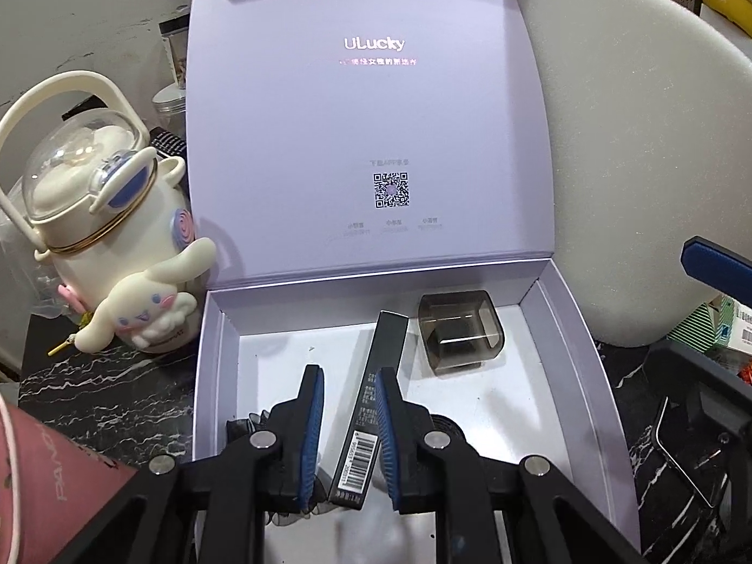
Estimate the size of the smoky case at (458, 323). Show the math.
True span ~ 4.8 cm
Edge pixels: (452, 292), (468, 366)
Span in the image = sqrt((468 - 452)**2 + (366 - 292)**2) = 76 px
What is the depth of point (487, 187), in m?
0.176
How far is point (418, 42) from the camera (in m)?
0.152
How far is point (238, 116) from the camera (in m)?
0.157
